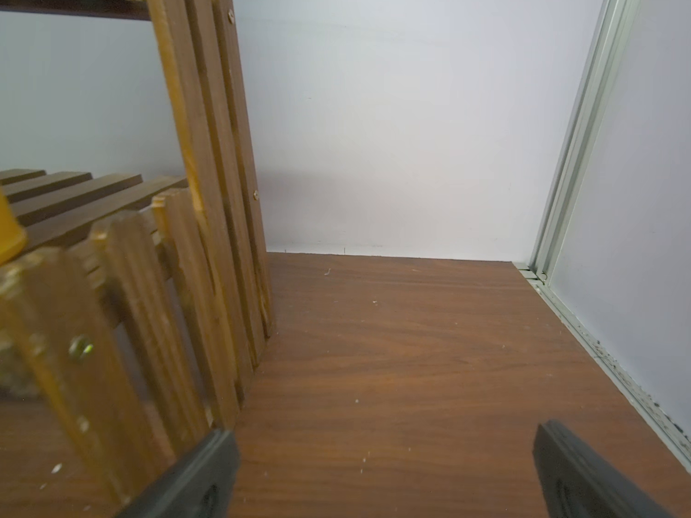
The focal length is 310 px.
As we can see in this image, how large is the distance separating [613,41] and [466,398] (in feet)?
1.501

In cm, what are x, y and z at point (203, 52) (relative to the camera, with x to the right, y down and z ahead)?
(-8.4, -11.5, 19.8)

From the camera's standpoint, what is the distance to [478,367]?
290 mm

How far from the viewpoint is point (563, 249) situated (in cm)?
44.9

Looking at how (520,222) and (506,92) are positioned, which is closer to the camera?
(506,92)

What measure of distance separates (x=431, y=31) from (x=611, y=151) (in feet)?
0.900

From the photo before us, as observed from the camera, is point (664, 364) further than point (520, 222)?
No

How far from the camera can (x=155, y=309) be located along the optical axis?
0.535ft

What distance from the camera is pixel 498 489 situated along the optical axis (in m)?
0.195

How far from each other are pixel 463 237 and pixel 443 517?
38.6cm

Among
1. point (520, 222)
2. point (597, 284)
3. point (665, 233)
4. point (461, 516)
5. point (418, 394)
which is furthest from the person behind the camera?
point (520, 222)

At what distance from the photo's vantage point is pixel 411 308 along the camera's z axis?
14.91 inches

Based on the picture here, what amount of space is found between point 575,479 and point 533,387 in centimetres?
23.9

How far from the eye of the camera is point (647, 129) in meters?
0.323

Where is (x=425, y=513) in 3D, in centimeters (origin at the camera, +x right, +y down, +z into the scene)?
(5.1, 14.9, 18.7)

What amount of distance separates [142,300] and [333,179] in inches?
14.24

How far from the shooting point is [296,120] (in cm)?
45.1

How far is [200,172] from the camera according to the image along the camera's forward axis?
19.7cm

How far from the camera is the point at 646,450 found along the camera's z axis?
8.20 inches

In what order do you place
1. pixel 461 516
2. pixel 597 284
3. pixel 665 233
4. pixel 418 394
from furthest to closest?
1. pixel 597 284
2. pixel 665 233
3. pixel 418 394
4. pixel 461 516

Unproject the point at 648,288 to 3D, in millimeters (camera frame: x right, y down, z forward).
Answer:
(340, 31, 313)

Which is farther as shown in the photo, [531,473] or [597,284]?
[597,284]

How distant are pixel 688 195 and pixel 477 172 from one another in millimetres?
238
